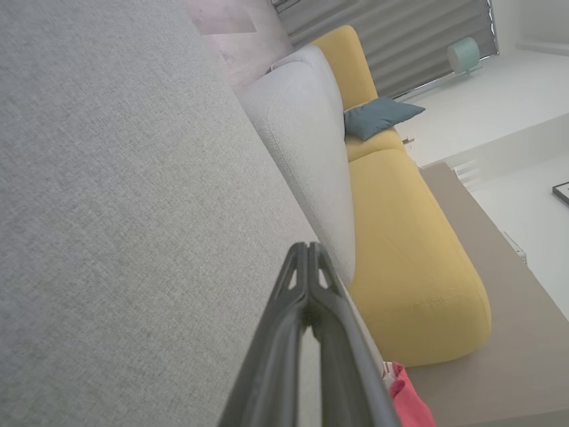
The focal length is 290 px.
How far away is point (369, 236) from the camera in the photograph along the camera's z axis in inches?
40.91

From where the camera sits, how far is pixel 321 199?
2.356ft

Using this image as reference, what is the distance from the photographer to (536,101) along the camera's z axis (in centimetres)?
188.8

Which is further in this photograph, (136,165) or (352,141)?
(352,141)

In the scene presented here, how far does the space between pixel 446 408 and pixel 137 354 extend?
37.65 inches

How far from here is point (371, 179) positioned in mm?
1407

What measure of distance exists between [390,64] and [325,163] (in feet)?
10.514

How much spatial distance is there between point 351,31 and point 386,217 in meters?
2.218

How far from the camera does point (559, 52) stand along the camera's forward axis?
2.339m

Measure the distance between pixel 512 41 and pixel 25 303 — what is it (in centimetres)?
435.3

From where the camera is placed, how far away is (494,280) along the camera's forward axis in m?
1.013

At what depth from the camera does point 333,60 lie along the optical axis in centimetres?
261.2

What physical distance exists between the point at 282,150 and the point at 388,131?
4.697ft

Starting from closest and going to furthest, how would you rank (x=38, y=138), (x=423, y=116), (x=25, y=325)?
(x=25, y=325), (x=38, y=138), (x=423, y=116)

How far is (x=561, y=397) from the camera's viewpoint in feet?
2.125

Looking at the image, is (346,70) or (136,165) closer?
(136,165)

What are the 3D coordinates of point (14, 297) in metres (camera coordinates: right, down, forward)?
(-0.112, 0.035, 0.121)

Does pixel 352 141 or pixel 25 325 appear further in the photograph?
pixel 352 141

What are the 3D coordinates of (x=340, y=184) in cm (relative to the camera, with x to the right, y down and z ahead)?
(18.6, -9.5, 95.6)

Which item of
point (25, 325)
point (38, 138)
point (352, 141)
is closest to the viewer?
point (25, 325)

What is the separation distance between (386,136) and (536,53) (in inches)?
90.69

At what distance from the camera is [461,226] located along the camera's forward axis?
51.83 inches

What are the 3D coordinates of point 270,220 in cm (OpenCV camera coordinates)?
(-1.6, 0.8, 33.9)
